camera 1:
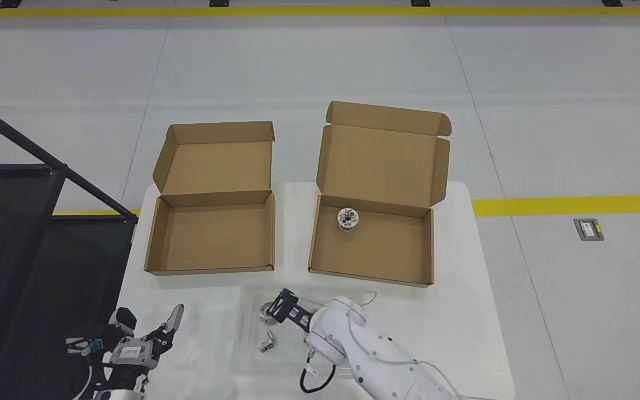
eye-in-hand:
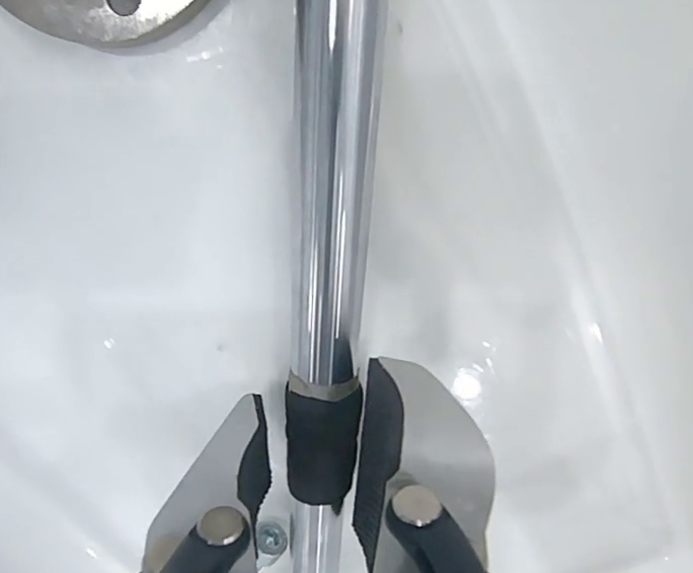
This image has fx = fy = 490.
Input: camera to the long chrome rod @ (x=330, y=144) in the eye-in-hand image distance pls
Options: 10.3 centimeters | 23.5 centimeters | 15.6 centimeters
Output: 10.3 centimeters
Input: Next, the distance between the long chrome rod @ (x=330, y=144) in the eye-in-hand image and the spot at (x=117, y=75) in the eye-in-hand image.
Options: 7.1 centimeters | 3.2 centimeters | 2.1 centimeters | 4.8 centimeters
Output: 4.8 centimeters
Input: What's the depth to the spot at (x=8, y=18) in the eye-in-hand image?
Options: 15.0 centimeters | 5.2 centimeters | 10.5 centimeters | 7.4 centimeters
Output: 10.5 centimeters
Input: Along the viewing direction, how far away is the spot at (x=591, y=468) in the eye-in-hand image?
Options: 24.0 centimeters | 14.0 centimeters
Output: 14.0 centimeters
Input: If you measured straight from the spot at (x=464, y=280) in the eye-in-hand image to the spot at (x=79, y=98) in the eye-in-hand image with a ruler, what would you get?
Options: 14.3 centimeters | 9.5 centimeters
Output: 9.5 centimeters
